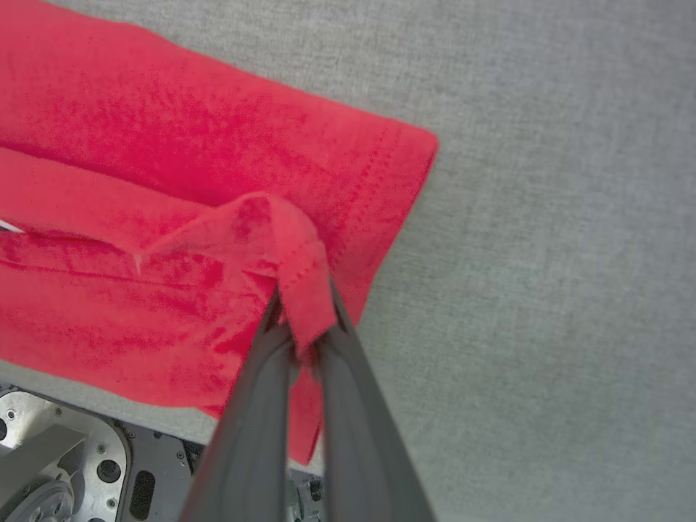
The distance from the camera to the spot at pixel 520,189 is 0.134 m.
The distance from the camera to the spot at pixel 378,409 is 0.067 m.
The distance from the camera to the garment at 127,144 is 0.124 m.
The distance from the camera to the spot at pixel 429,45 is 0.126 m.
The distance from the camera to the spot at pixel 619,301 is 0.141 m.
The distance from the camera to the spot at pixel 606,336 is 0.143 m.
